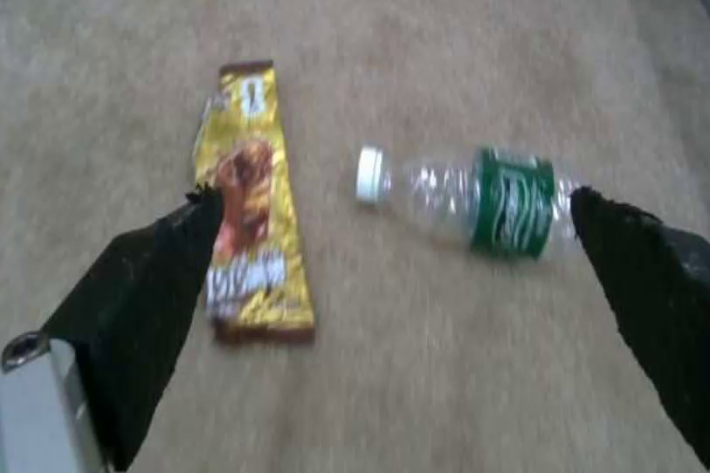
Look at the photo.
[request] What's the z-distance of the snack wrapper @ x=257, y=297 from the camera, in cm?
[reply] 27.5 centimeters
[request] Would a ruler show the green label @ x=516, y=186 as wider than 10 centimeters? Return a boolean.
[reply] false
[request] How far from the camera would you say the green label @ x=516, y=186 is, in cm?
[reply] 30.2 centimeters
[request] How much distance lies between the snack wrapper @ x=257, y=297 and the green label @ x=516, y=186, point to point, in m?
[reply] 0.189 meters
